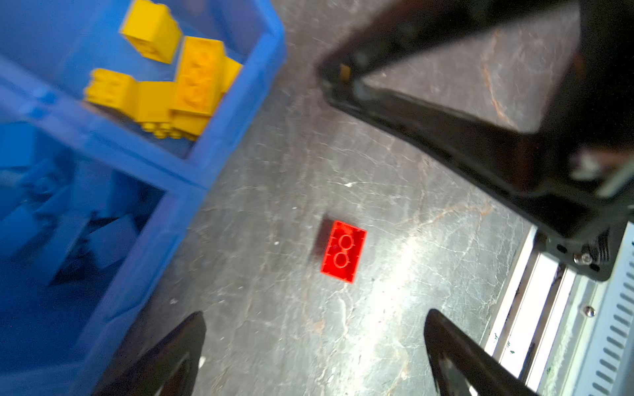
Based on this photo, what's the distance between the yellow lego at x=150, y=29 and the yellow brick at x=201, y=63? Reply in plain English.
The vector from the yellow lego at x=150, y=29 to the yellow brick at x=201, y=63 has a length of 83 millimeters.
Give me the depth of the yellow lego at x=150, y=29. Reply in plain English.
The z-distance from the camera to the yellow lego at x=150, y=29 is 219 millimeters.
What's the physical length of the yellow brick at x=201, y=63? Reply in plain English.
The actual length of the yellow brick at x=201, y=63 is close to 65 millimeters.
